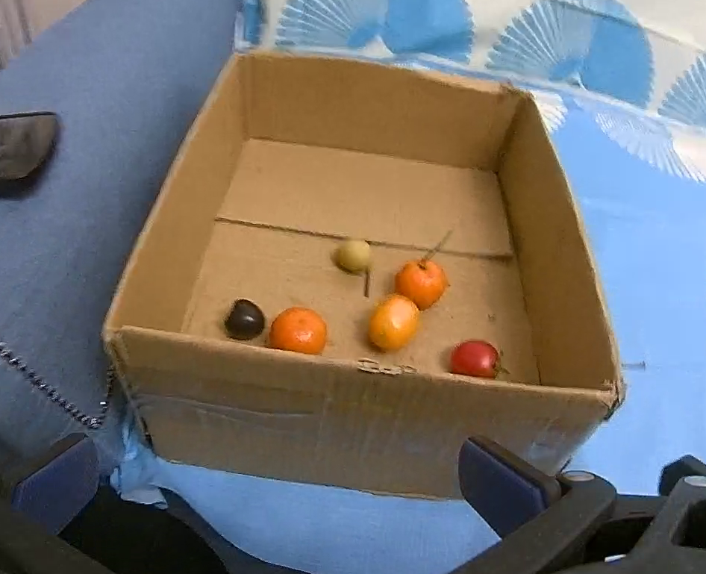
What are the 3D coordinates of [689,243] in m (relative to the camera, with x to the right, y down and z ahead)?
(0.396, -0.053, 0.563)

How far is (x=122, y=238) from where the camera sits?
35.6cm

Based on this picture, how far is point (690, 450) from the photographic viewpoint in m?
0.387

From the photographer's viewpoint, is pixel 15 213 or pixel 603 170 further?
pixel 603 170

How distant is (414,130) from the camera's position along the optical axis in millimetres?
533

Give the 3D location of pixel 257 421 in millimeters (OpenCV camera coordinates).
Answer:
(-52, 75, 300)

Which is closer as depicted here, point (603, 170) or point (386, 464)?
point (386, 464)

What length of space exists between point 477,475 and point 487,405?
0.145 metres

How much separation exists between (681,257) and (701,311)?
7.8 centimetres

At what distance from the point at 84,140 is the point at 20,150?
0.059 meters

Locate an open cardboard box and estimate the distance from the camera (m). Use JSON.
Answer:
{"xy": [343, 427], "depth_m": 0.298}

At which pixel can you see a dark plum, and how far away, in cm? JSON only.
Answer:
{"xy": [244, 320], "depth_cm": 37.1}

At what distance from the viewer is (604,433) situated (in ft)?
1.300

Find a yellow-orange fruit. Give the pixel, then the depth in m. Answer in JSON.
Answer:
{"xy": [393, 322], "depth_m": 0.383}

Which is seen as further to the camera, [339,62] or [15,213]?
[339,62]

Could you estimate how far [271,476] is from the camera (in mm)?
346

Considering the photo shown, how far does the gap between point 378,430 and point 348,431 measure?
0.054ft

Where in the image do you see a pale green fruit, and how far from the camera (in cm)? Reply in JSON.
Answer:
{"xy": [352, 255], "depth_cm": 44.1}

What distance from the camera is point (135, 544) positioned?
0.980 ft

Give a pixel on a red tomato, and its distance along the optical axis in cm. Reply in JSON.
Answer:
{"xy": [475, 357], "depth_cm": 36.9}

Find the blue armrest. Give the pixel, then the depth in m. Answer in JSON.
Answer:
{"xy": [0, 292], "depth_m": 0.255}

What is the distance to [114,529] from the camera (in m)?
0.298

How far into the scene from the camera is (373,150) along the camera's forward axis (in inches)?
21.74
